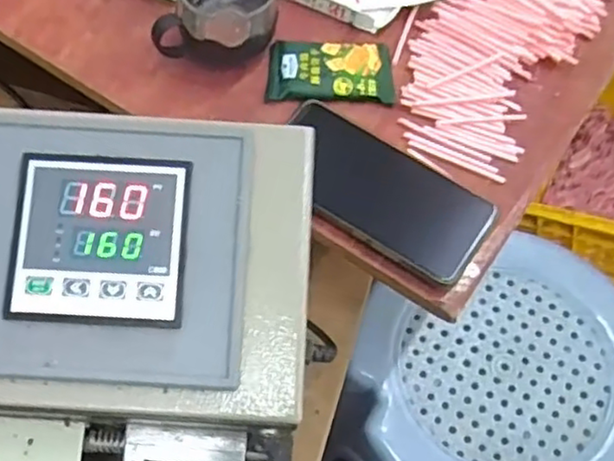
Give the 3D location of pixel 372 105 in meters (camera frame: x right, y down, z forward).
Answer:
(0.047, -0.091, 0.525)

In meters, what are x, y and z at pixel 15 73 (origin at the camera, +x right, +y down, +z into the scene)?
(-0.357, -0.189, 0.809)

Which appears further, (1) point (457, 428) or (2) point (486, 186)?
(1) point (457, 428)

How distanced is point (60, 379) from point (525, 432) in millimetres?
506

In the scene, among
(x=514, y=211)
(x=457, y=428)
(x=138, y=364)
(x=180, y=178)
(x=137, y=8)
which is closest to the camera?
(x=138, y=364)

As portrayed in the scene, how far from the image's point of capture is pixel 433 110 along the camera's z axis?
523mm

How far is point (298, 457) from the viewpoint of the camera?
20.56 inches

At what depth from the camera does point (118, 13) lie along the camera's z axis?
54.8 centimetres

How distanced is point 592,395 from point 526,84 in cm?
30.9

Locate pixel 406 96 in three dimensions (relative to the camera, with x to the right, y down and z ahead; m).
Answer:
(0.072, -0.097, 0.529)

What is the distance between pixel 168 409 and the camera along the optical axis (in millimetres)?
254

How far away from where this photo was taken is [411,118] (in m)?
0.52

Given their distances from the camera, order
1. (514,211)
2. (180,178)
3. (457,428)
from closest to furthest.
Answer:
(180,178)
(514,211)
(457,428)

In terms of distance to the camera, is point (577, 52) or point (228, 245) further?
point (577, 52)

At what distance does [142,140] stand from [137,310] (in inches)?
2.90

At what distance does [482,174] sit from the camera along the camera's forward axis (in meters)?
0.51

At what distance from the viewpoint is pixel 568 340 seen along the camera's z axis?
2.228 ft

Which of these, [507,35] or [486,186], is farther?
[507,35]

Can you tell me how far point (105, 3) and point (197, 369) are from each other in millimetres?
401

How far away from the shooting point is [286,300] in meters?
0.27

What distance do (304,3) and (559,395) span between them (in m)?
0.43

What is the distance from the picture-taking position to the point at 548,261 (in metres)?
0.73

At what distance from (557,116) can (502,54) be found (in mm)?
65
